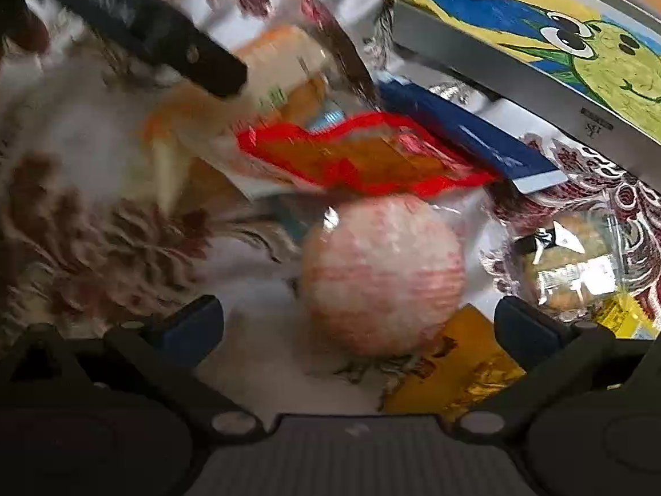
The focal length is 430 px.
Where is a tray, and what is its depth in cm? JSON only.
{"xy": [565, 48], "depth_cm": 33.1}
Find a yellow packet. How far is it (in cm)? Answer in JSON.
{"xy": [464, 366], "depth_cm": 16.7}
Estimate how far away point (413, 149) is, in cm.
24.0
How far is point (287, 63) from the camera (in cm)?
21.3
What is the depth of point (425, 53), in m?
0.301
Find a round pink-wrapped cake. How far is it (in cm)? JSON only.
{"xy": [384, 273], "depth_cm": 17.9}
